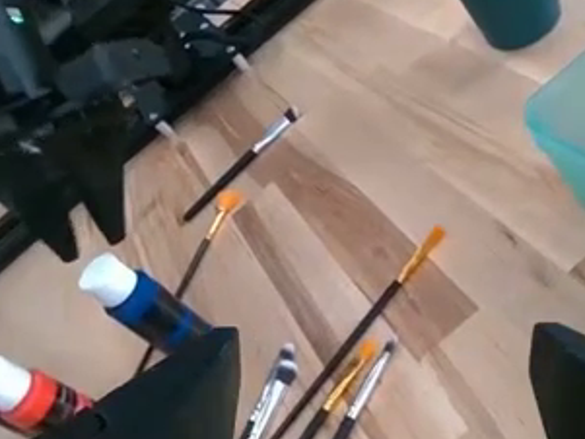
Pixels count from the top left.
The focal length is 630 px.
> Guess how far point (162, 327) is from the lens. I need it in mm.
approximately 394mm
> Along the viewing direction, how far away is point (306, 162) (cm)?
approximately 50.3cm
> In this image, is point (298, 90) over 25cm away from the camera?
yes
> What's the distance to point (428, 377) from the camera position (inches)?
approximately 12.5in
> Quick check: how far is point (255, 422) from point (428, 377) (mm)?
approximately 106mm
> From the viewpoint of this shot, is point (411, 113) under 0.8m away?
yes
